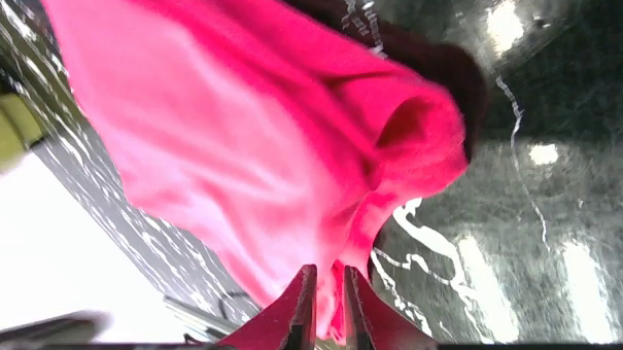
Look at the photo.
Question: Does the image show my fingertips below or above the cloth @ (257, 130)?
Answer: The fingertips appear below the cloth @ (257, 130) in the image.

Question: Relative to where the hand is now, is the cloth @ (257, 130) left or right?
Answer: That's left.

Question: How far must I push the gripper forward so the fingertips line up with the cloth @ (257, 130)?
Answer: 43 mm more.

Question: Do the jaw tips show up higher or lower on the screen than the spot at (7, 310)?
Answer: In the picture, the jaw tips appear higher than the spot at (7, 310).

